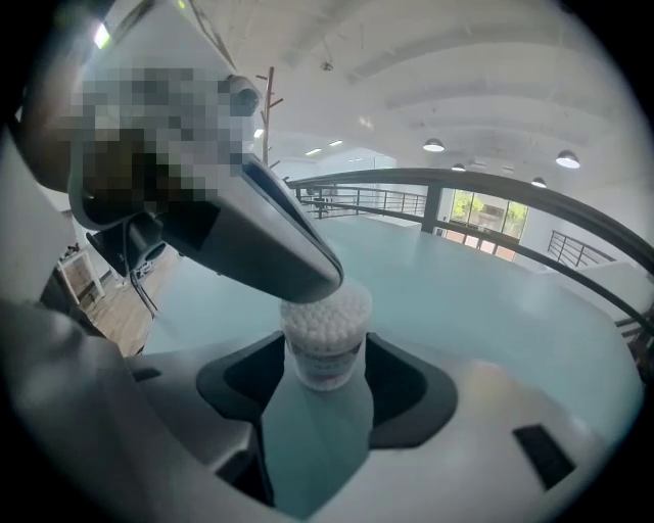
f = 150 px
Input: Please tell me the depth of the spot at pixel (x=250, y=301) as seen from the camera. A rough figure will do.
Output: 0.2 m
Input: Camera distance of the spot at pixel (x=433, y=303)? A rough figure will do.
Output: 0.2 m
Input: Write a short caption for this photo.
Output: Robot gripper around a tub of cotton swabs
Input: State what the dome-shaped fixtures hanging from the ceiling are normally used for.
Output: Lighting the room
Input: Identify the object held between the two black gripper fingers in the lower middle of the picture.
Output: It is a clear round container full of white cotton swabs.
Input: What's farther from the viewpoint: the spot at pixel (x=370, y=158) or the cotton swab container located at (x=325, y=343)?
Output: The spot at pixel (x=370, y=158)
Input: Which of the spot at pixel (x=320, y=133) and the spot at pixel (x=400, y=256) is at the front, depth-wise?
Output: The spot at pixel (x=400, y=256)
